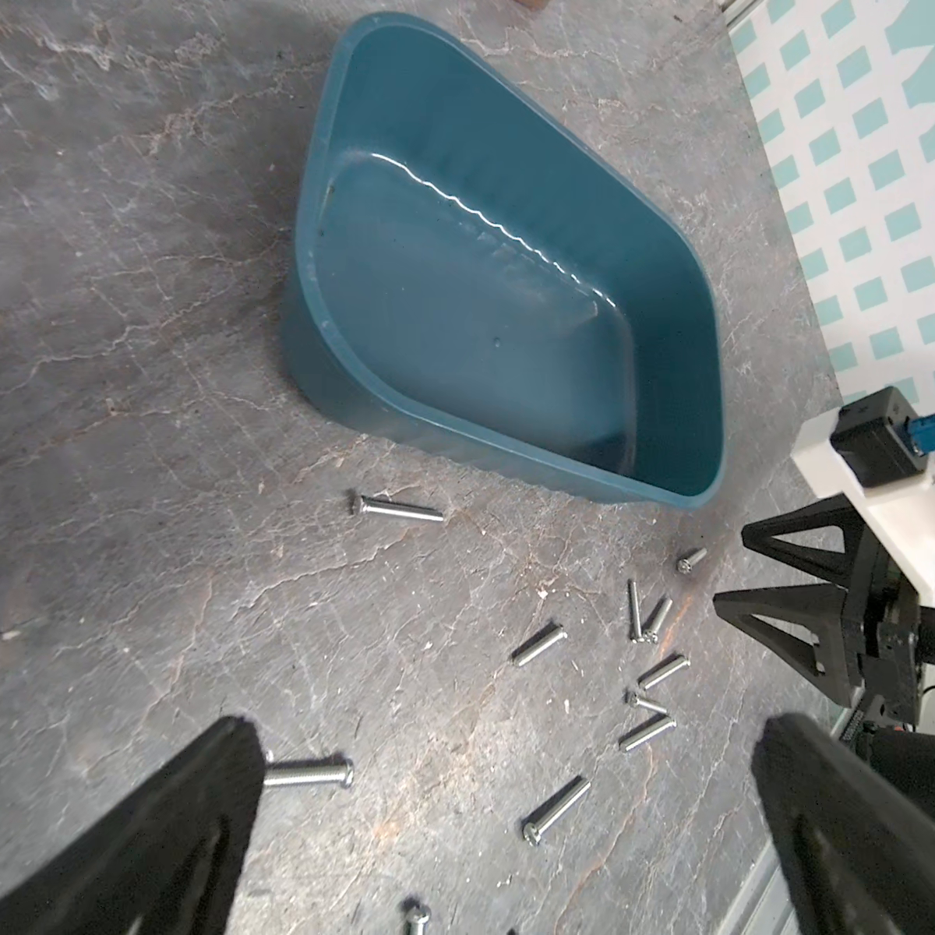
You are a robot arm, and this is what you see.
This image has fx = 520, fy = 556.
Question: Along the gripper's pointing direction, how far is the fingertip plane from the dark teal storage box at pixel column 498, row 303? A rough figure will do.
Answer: about 234 mm

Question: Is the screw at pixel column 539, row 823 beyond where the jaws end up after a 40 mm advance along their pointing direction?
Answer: yep

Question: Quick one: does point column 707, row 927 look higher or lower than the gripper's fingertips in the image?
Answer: lower

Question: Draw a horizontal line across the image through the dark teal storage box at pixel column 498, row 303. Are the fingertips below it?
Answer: yep

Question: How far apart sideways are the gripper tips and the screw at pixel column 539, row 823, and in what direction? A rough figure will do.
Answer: right: 18 mm

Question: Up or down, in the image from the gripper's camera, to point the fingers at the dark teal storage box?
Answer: up

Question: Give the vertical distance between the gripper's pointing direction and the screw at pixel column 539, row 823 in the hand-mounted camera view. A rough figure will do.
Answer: down: 161 mm

